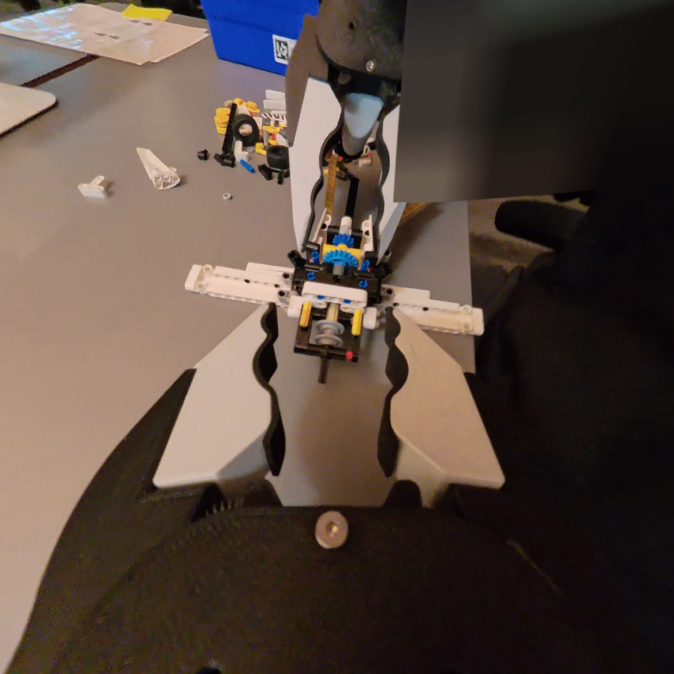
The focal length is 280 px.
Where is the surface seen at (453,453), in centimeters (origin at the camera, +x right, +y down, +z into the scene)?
(2.8, 2.8, 6.8)

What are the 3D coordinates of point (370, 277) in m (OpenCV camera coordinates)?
(0.021, -0.038, 0.178)

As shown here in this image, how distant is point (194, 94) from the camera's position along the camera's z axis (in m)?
0.409

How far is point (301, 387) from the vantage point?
0.192m

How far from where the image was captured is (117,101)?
377 mm

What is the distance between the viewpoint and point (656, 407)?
152mm

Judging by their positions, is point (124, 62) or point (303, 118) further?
point (124, 62)

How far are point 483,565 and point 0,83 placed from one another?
0.670m

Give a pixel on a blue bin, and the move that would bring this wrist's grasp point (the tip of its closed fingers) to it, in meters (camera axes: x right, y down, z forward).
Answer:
(248,40), offset (-0.141, -0.457, 0.296)

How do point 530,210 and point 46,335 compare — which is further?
point 530,210

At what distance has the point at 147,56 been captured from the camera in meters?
0.463

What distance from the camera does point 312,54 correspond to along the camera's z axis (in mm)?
173

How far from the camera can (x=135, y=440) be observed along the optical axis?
0.230 feet

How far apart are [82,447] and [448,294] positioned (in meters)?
0.277

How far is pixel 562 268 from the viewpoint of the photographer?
246mm

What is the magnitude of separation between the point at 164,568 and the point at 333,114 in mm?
225

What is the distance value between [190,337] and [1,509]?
125 mm

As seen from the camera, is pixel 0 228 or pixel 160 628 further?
pixel 0 228
